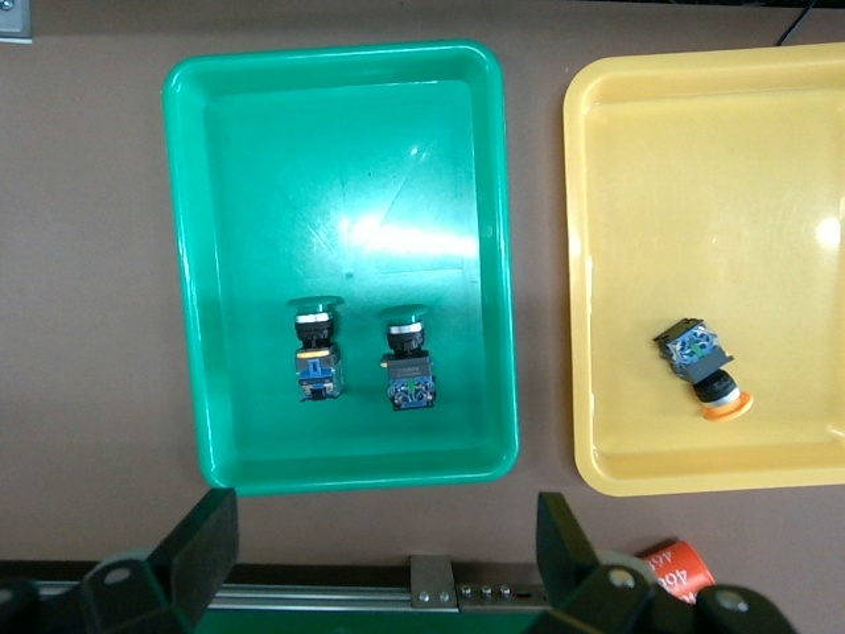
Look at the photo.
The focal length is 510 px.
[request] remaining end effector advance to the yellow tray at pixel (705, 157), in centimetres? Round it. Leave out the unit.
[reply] 26
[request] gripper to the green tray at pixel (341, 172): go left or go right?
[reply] left
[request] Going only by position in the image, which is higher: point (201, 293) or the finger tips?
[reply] Point (201, 293)
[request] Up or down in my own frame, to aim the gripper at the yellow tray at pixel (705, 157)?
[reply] up
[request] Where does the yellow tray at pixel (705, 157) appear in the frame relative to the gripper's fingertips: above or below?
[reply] Above
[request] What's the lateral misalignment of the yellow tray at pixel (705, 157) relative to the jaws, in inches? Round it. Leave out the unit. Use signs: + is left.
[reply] -9
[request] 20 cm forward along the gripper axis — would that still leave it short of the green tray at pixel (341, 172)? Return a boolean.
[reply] True
